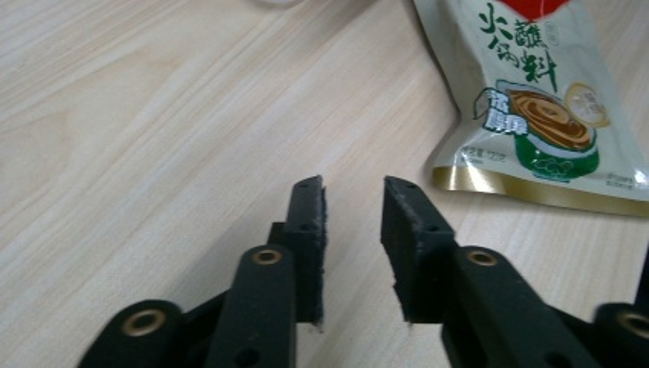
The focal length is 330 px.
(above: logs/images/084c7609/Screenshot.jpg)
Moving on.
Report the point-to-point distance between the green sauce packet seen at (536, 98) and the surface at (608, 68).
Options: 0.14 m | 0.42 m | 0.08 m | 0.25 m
0.08 m
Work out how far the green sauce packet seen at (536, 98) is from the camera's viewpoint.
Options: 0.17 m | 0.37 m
0.17 m
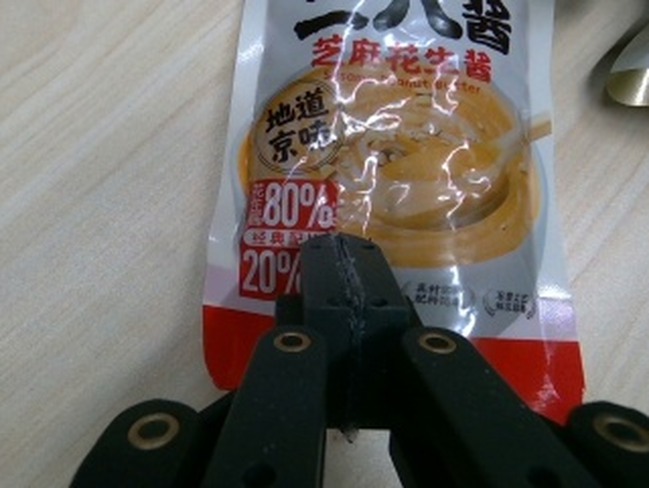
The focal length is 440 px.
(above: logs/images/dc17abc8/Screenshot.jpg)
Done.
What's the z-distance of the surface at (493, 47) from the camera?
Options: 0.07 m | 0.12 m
0.12 m
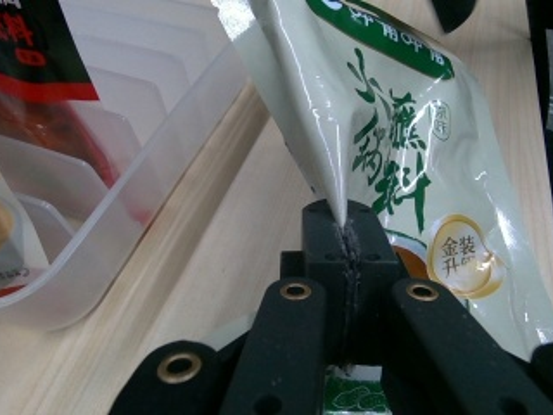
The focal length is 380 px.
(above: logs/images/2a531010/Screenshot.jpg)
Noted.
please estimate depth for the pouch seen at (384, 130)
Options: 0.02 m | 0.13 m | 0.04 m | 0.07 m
0.13 m
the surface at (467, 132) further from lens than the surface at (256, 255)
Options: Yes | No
No
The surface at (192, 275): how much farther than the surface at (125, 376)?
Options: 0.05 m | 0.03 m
0.03 m
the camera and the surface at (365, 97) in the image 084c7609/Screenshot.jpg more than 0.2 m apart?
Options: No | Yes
No
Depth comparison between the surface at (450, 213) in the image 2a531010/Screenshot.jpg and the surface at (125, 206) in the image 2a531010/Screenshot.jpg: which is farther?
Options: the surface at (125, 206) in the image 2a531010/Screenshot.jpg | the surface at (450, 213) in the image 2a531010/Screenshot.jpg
the surface at (125, 206) in the image 2a531010/Screenshot.jpg
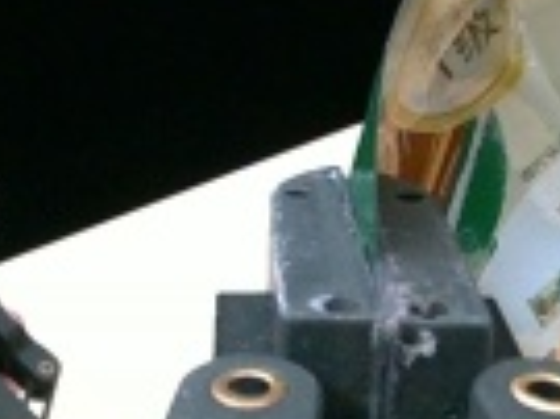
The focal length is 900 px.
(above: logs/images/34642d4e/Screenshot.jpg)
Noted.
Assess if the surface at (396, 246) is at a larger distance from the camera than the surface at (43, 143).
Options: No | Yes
No
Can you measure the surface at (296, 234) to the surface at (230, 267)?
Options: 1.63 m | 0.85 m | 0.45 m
0.45 m
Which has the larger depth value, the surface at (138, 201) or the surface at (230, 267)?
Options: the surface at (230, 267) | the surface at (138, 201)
the surface at (138, 201)
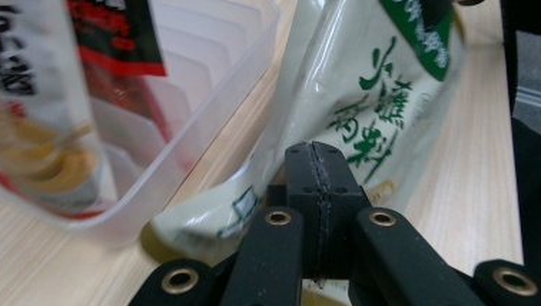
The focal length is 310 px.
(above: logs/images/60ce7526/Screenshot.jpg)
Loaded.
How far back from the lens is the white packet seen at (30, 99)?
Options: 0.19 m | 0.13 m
0.13 m
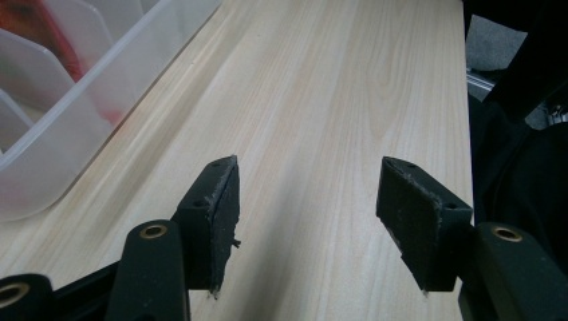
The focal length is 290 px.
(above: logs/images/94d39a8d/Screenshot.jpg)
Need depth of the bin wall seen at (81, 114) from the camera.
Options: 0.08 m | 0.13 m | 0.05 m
0.13 m
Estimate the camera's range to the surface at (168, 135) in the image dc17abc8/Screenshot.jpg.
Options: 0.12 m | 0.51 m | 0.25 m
0.12 m
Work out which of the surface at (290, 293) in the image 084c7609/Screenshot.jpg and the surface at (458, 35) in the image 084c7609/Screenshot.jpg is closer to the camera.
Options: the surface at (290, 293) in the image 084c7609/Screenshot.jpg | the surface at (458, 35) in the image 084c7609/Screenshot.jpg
the surface at (290, 293) in the image 084c7609/Screenshot.jpg
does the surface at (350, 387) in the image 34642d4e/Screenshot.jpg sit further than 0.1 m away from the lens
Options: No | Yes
No
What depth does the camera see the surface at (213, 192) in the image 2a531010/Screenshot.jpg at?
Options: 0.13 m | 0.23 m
0.23 m
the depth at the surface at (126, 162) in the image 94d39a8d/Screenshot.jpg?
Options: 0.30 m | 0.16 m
0.16 m
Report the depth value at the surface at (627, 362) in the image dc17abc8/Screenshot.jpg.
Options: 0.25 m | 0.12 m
0.12 m
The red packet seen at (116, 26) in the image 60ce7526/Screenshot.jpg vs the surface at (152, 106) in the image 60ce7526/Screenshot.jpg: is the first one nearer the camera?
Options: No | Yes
Yes
